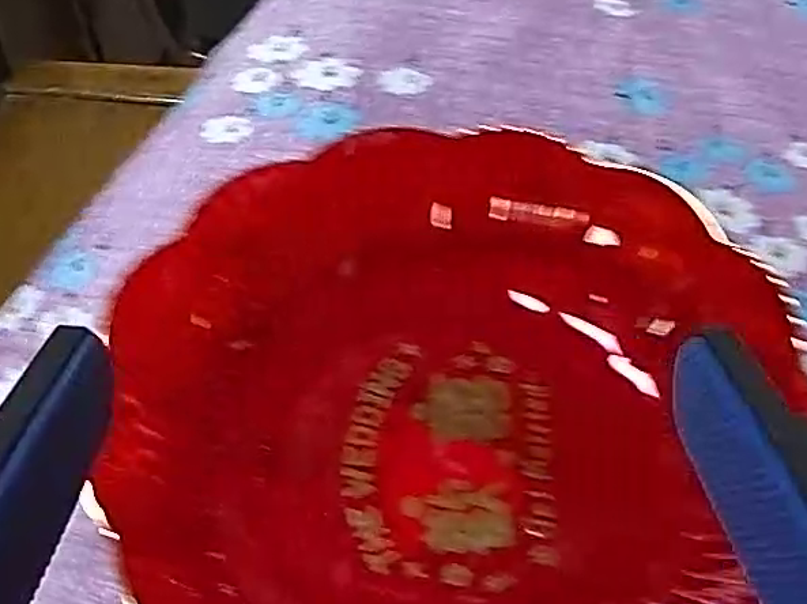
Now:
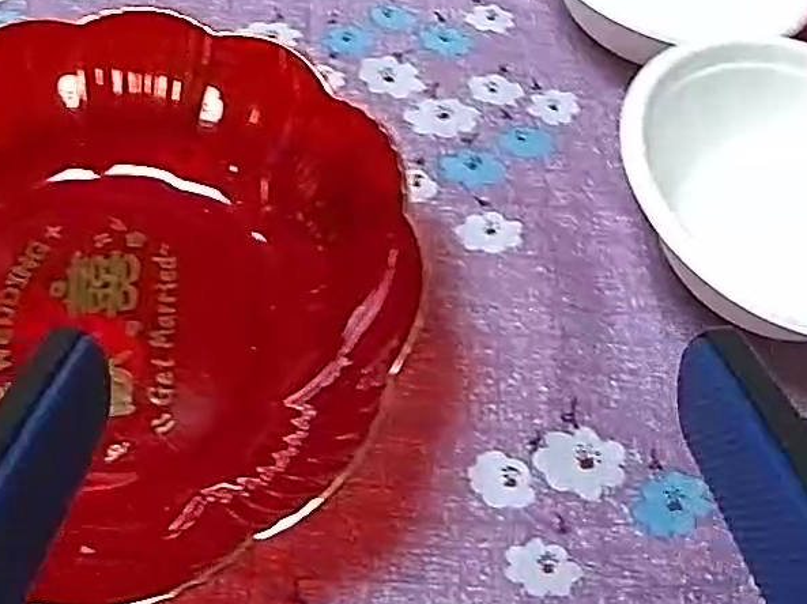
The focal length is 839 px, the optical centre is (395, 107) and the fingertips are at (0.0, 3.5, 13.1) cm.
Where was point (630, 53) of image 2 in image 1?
out of view
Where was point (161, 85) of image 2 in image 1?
[541, 212]
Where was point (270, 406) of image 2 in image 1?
[657, 545]
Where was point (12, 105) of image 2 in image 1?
[376, 215]
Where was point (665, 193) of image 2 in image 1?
out of view
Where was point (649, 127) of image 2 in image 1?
out of view
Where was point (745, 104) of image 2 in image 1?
out of view
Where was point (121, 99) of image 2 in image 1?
[498, 223]
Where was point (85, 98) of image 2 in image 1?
[454, 216]
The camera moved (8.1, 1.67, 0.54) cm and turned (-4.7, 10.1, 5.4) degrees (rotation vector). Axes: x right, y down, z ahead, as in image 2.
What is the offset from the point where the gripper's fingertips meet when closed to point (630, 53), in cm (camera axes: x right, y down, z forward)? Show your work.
Same point in image 1: out of view, so can't triangulate
Estimated depth ≈ 33.6 cm
Right of the camera ≈ 9.7 cm
Down from the camera ≈ -2.2 cm
Offset = (right, down, depth) − fingertips = (9.7, -2.2, 33.6) − (0.0, 3.5, 13.1) = (9.7, -5.7, 20.5) cm
Between the fingers? no
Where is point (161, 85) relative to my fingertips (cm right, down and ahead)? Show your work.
Same point in image 1: (541, 212)
Lens distortion: small
With the camera's turn undone = (541, 212) rotated by (4.7, -10.1, -5.4) degrees = (397, 135)
Parallax in x = 397 − 161 = 236 px
Pixels from centre = 397 − 395 = 2 px
Depth = (focal length × move right − pixels from centre × move ahead) ÷ parallax = (839 × 8.1 − 2 × 0.54) ÷ 236 = (6795.9 − 1.08) ÷ 236 = 6794.82 ÷ 236 = 28.8 cm
Right of the camera ≈ -8.3 cm
Down from the camera ≈ -0.8 cm
Offset = (right, down, depth) − fingertips = (-8.3, -0.8, 28.8) − (0.0, 3.5, 13.1) = (-8.3, -4.3, 15.7) cm
Between the fingers? no
